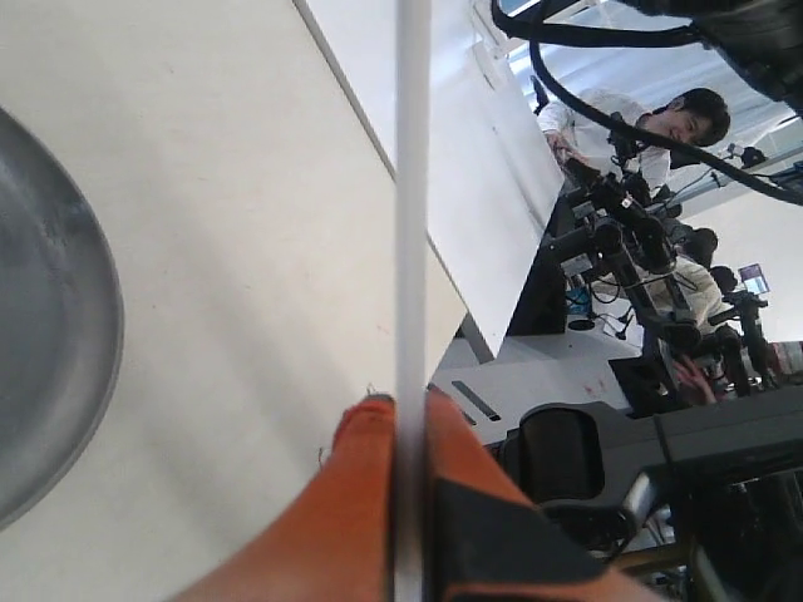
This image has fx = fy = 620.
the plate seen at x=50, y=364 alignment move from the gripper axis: left by 17.7 centimeters and down by 8.2 centimeters
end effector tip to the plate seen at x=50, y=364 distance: 26.3 centimeters
